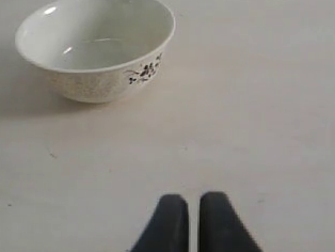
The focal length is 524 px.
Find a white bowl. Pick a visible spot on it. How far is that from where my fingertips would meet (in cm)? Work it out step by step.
Where the fingertips would meet: pixel (193, 230), depth ≈ 12.0 cm
White bowl: pixel (98, 44), depth ≈ 47.4 cm
Forward = object depth − fingertip depth = 47.4 − 12.0 = 35.4 cm
Right of the fingertips ≈ -8.7 cm
Down from the fingertips ≈ -7.4 cm
Distance = √(forward² + right² + down²) = √(35.4² + (-8.7)² + (-7.4)²) = 37.2 cm
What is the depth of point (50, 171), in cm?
36.6
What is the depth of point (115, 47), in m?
0.472
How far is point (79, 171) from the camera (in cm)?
36.5
